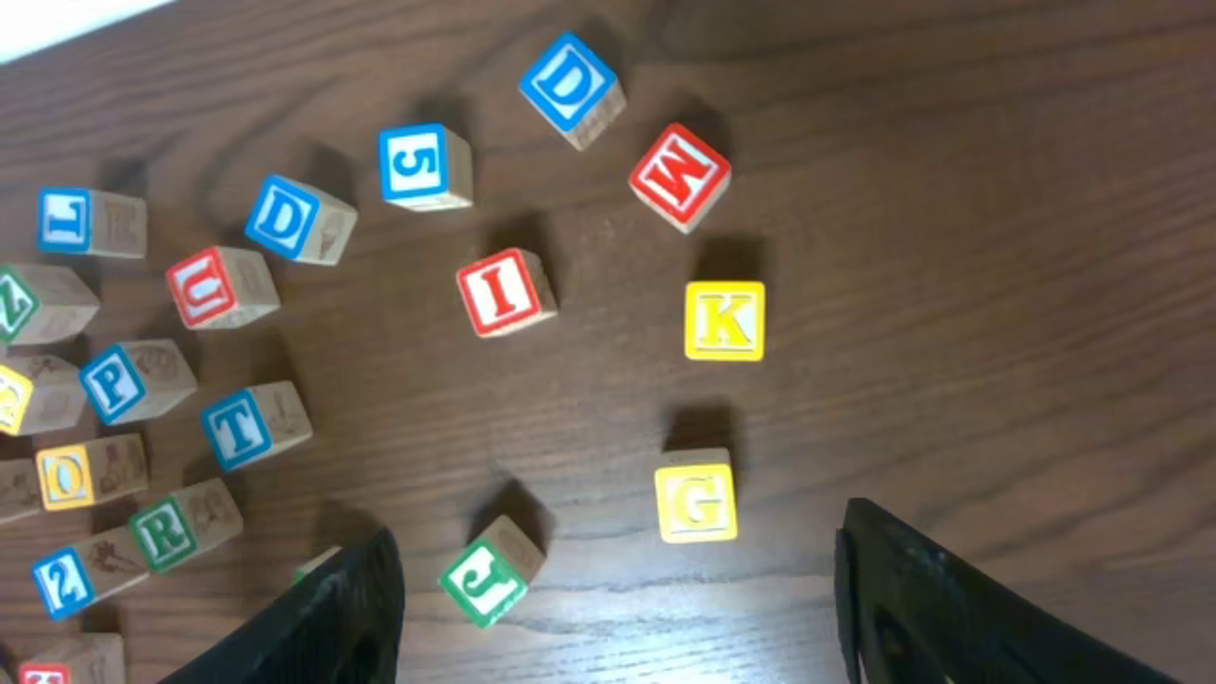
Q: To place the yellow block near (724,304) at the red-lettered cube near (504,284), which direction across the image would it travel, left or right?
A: Left
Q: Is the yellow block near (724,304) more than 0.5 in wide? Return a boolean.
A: True
